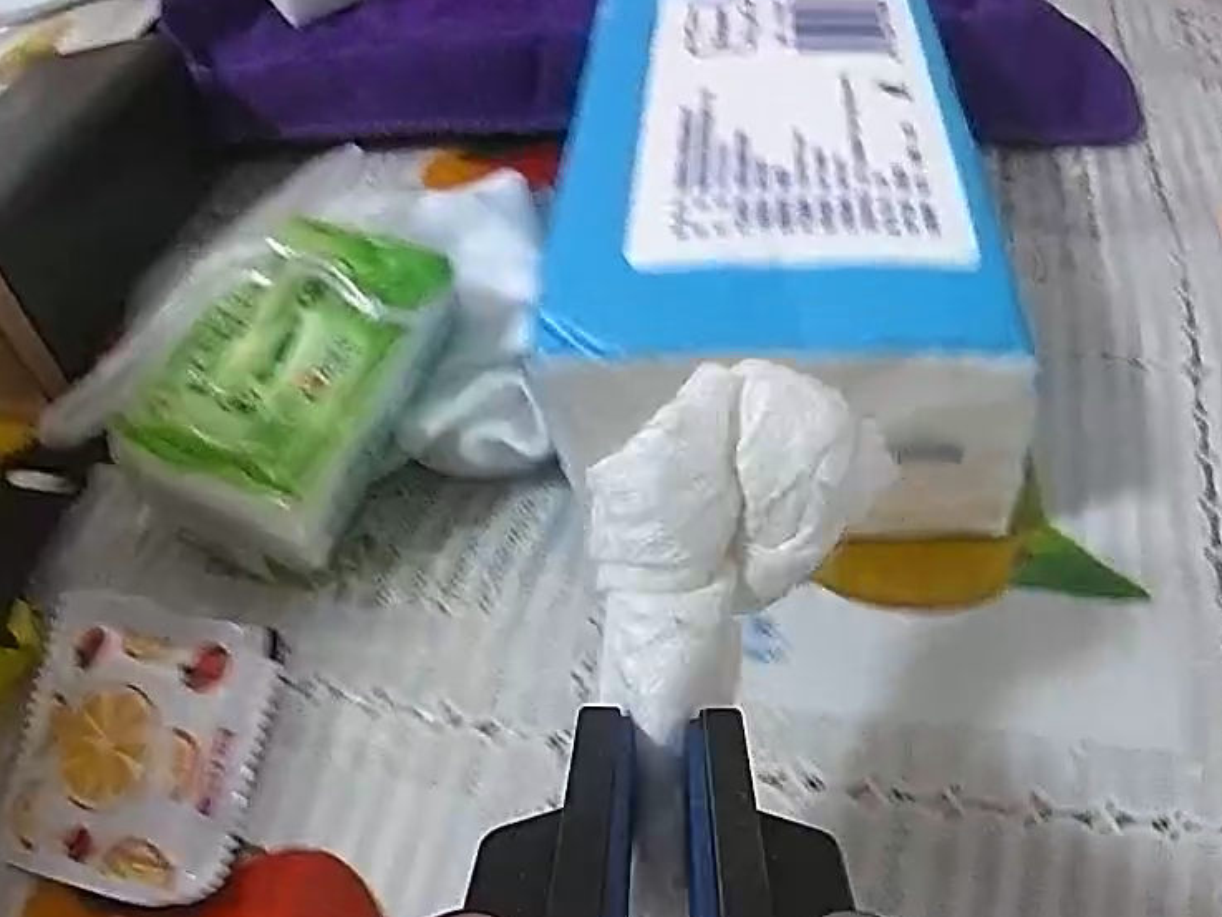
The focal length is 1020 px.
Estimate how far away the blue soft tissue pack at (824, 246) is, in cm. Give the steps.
Actual size ≈ 8.7 cm
Endpoints: (544, 241), (1010, 250)
Size in pixels = sqrt((1010 - 544)^2 + (250 - 241)^2) = 466 px
Distance from the camera = focal length * actual size / size in pixels = 1020 * 8.7 / 466 = 19.0 cm
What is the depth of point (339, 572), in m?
0.216
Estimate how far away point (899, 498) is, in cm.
19.6
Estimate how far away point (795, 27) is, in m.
0.231
